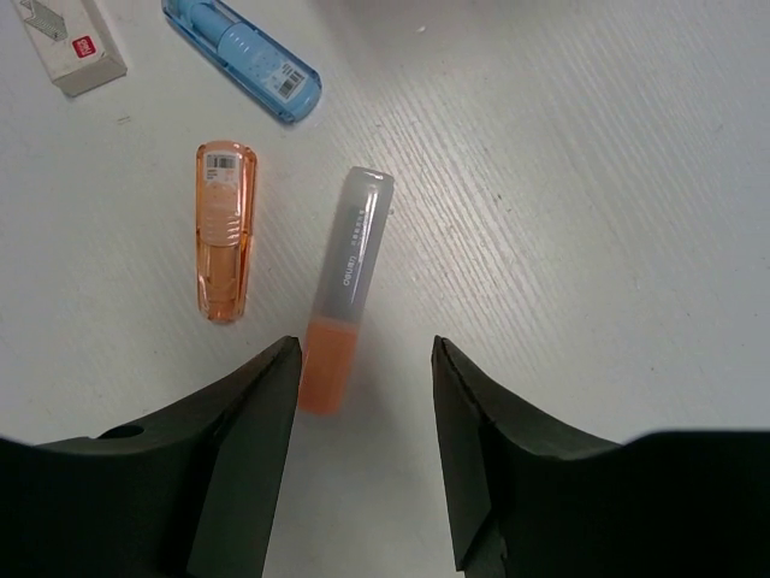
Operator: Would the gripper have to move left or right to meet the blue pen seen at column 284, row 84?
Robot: left
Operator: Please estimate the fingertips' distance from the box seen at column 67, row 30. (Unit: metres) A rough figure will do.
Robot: 0.21
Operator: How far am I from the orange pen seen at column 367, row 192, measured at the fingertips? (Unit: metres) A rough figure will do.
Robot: 0.10
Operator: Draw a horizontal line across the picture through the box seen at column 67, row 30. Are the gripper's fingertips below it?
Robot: yes
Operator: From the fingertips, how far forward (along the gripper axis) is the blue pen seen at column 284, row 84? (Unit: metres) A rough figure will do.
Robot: 0.13
